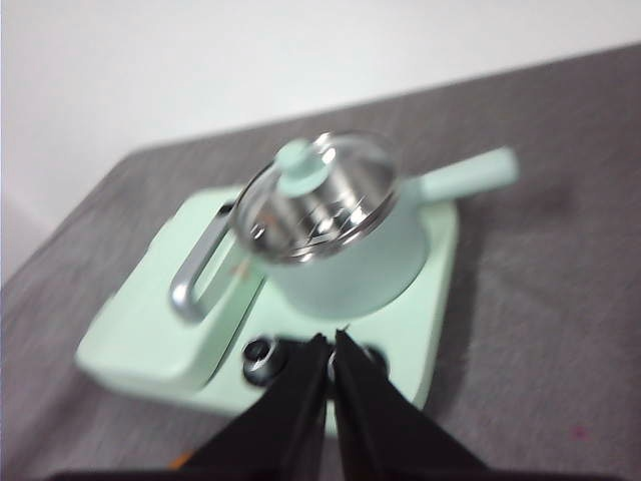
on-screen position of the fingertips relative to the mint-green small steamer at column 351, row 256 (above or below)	Below
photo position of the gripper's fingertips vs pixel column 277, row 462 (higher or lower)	Higher
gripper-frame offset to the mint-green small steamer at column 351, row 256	Right by 16mm; down by 63mm; forward by 209mm
